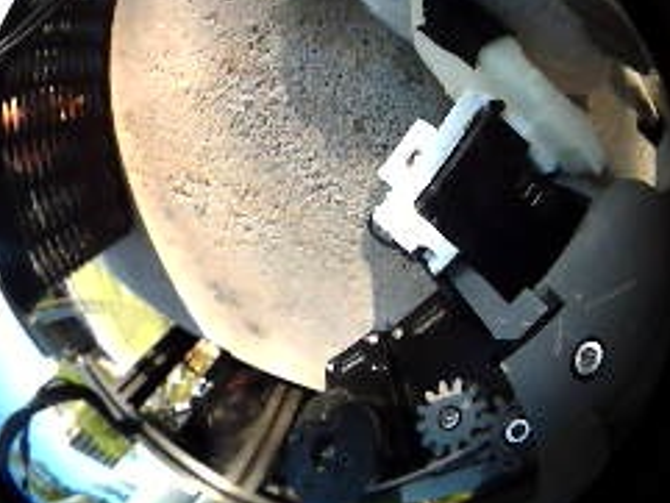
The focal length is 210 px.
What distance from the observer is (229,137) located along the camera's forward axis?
9.1 centimetres

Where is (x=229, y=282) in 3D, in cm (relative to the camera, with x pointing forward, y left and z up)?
(15.5, 8.3, -2.6)

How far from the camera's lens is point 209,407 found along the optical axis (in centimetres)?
35.6

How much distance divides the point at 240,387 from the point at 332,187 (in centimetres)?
47.4

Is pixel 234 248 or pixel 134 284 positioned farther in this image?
pixel 134 284

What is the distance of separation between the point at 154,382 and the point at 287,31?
481 millimetres

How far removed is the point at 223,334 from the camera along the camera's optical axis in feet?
0.706

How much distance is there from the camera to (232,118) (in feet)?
0.280

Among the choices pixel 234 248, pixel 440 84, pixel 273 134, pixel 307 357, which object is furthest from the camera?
pixel 307 357

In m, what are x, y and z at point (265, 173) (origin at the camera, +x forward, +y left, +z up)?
(0.099, 0.035, 0.040)

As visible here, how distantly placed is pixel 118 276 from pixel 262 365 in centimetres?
32.2

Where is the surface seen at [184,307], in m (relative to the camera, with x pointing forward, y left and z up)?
(0.211, 0.175, -0.072)

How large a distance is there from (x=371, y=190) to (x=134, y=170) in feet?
0.617

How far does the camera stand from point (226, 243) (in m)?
0.132

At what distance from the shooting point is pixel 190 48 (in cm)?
6.5

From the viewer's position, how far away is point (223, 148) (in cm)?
9.6

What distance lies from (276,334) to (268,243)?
0.321ft

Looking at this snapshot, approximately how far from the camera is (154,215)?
0.457 ft

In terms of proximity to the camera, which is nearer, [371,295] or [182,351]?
[371,295]

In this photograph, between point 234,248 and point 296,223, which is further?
point 234,248

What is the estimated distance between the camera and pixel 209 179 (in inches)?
4.24

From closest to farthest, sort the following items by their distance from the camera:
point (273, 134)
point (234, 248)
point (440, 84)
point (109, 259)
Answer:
point (440, 84) → point (273, 134) → point (234, 248) → point (109, 259)

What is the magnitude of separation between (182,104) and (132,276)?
0.967 ft
